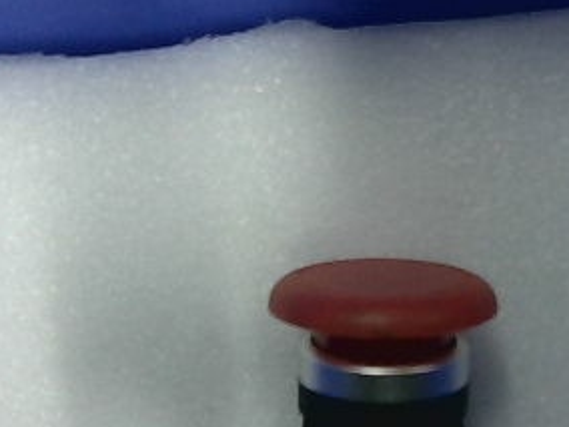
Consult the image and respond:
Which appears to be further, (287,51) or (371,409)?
(287,51)

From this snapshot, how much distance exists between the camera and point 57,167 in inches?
7.13

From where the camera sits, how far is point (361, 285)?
153 millimetres

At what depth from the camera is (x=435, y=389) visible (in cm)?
15.0

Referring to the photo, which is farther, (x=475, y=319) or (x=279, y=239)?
(x=279, y=239)

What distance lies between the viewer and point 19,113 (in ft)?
0.59

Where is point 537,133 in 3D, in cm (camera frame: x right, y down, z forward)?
(4.8, -1.5, 17.2)

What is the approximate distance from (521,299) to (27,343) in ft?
0.31

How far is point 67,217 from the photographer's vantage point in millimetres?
182

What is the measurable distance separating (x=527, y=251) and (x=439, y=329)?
37 millimetres

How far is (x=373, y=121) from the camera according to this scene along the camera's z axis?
17.5cm

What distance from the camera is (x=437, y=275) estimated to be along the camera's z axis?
16.1 cm

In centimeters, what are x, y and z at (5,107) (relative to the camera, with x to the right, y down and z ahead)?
(-5.2, -2.0, 18.1)

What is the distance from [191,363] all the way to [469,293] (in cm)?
6.0

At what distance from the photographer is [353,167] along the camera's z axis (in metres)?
0.18

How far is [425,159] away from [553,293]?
36 mm

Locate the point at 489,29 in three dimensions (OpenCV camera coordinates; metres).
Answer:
(0.038, -0.034, 0.171)

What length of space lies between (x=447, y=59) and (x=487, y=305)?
0.161 feet

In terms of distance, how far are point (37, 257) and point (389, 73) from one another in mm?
76

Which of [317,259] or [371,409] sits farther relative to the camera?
[317,259]

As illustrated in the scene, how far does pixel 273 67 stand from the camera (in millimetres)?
176
